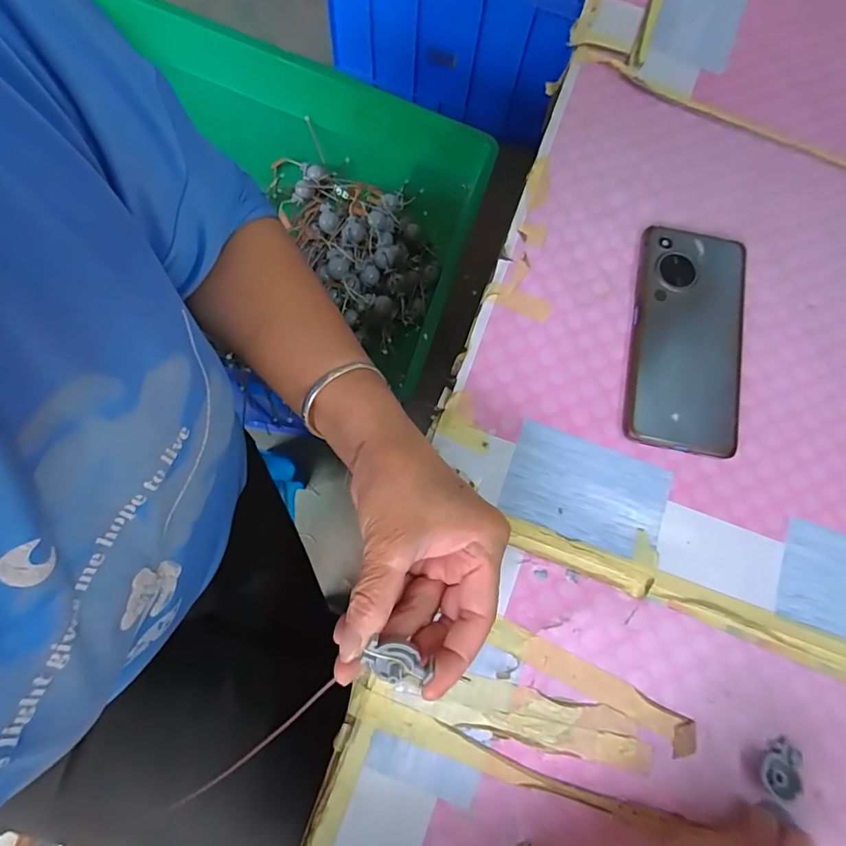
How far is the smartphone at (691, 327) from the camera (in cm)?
35.2
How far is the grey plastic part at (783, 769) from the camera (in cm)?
28.9
